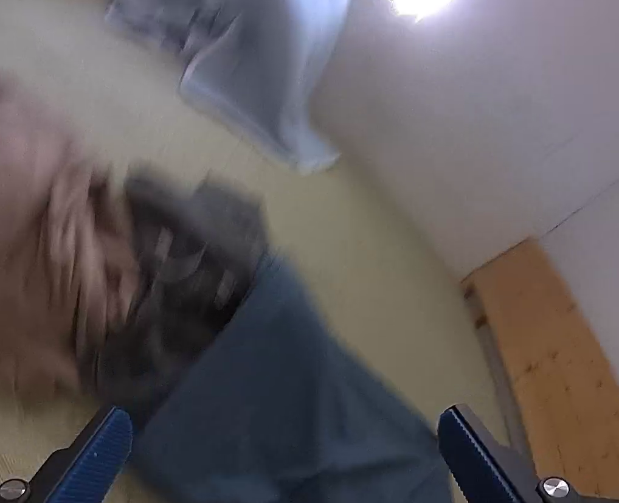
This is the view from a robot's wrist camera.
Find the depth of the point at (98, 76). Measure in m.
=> 0.52 m.
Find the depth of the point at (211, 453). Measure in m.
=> 0.25 m.
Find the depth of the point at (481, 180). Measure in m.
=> 1.45 m.
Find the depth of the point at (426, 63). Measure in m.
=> 1.22 m.
